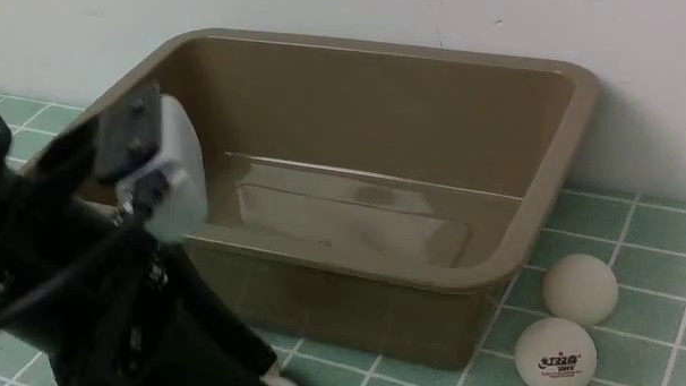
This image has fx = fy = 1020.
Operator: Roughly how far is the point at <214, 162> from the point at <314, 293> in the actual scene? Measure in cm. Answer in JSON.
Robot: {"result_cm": 24}
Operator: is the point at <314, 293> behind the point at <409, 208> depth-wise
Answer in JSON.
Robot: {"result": false}
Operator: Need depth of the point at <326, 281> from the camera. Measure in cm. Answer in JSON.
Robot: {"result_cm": 53}
